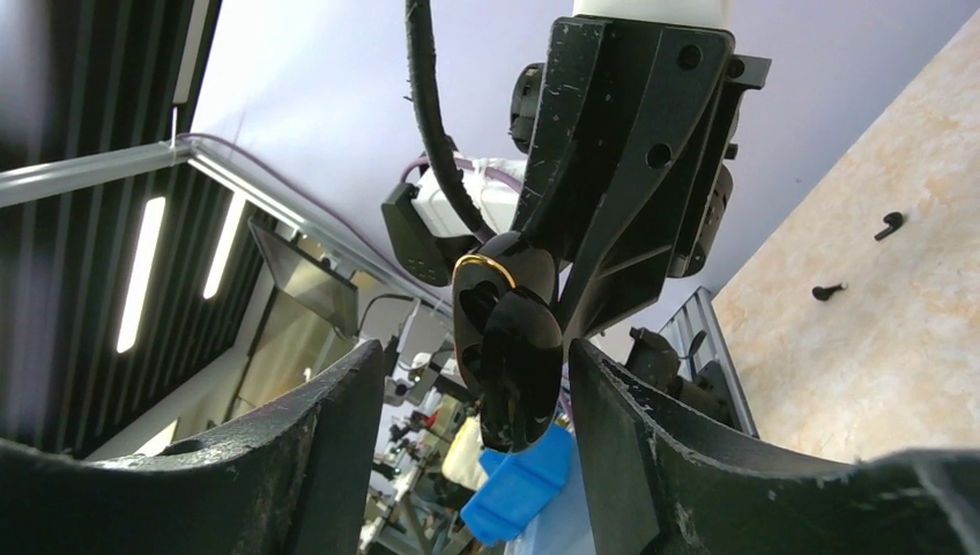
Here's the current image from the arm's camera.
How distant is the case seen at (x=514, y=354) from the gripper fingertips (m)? 0.028 m
